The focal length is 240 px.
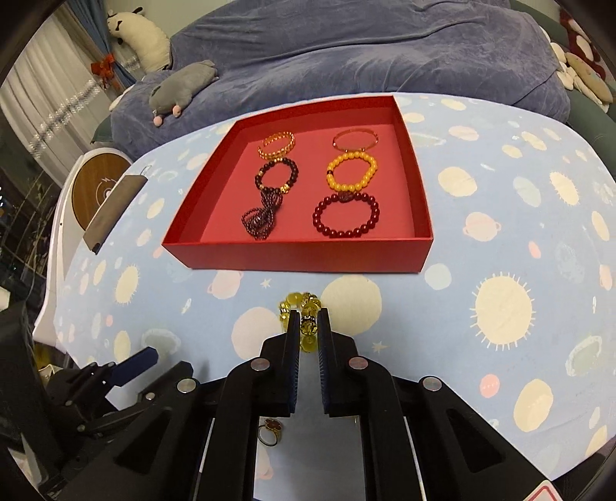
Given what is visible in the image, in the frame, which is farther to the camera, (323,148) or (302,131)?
(302,131)

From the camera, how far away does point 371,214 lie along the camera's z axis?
0.720 ft

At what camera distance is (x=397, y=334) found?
6.58 inches

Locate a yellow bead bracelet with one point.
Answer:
(304, 308)

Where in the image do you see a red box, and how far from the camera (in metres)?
[300,256], 0.185 metres

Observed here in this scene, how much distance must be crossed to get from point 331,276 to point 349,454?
0.15 meters

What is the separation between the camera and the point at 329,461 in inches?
5.07

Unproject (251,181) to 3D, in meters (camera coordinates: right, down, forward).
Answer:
(-0.076, -0.102, 0.297)

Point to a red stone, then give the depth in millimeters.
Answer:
[270,430], 150 millimeters

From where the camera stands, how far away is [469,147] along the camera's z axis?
23.9cm

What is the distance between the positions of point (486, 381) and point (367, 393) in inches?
5.66

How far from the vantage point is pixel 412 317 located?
0.17 metres

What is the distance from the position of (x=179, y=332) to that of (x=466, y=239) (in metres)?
0.30

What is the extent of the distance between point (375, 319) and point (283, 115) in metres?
0.30

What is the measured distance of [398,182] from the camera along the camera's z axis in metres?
0.23

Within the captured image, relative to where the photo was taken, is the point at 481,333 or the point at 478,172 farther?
the point at 478,172

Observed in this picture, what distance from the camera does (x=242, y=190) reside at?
0.29 metres

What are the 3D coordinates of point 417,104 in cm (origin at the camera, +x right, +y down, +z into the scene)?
(18.4, -26.3, 31.4)

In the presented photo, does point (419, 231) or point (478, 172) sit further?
point (478, 172)

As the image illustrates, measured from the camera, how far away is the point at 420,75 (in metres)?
0.57
